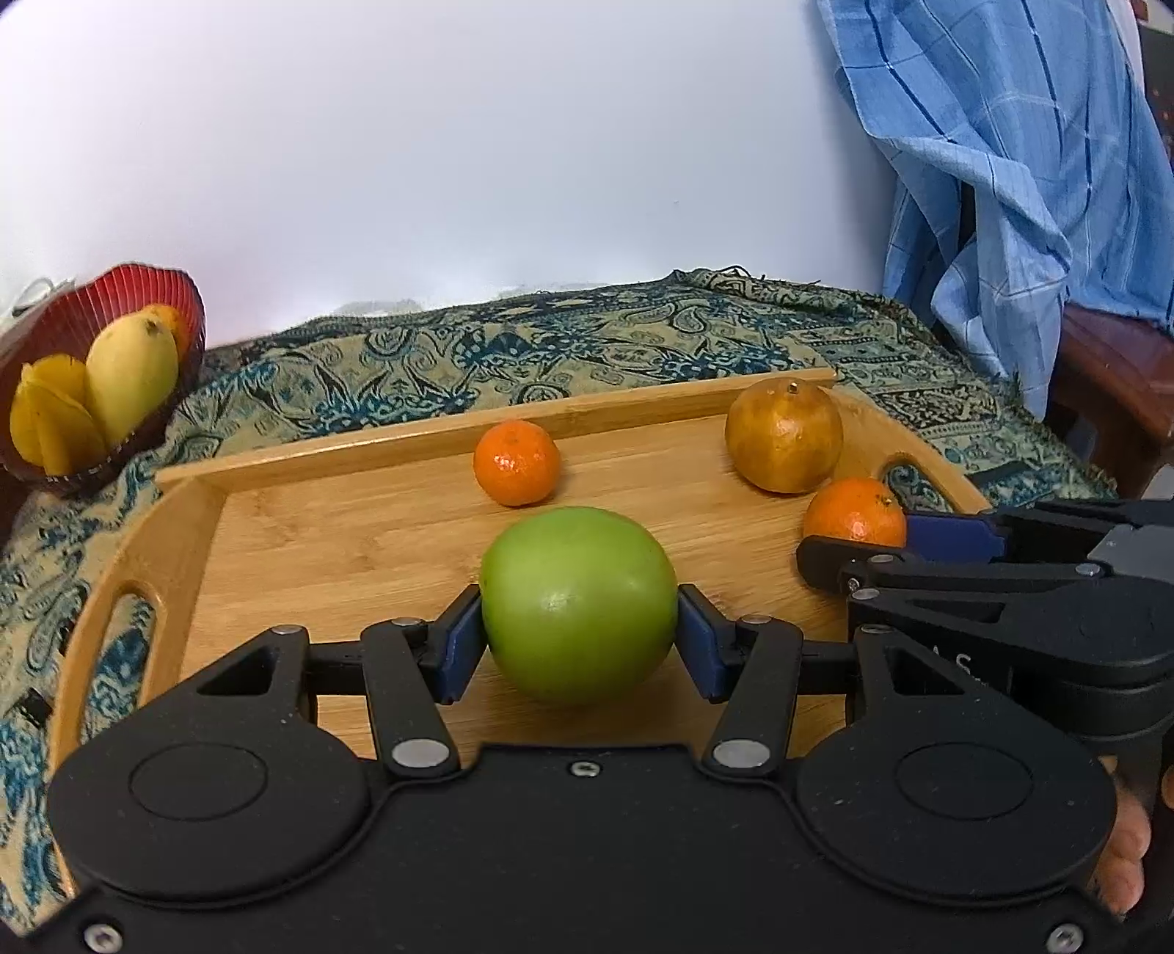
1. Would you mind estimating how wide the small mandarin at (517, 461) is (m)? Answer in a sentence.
The real width of the small mandarin at (517, 461) is roughly 0.037 m.
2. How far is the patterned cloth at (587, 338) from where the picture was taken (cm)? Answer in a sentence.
Seen from the camera, the patterned cloth at (587, 338) lies at a depth of 39.0 cm.
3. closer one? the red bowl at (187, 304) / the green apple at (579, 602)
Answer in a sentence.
In the depth comparison of the red bowl at (187, 304) and the green apple at (579, 602), the closer one is the green apple.
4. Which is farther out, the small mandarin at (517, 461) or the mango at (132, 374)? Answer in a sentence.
Of the small mandarin at (517, 461) and the mango at (132, 374), the one with the larger depth is the mango.
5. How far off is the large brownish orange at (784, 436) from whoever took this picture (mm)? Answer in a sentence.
The large brownish orange at (784, 436) has a depth from the camera of 213 mm.
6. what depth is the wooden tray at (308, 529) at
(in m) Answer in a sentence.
Measured from the camera, the wooden tray at (308, 529) is 0.223 m away.
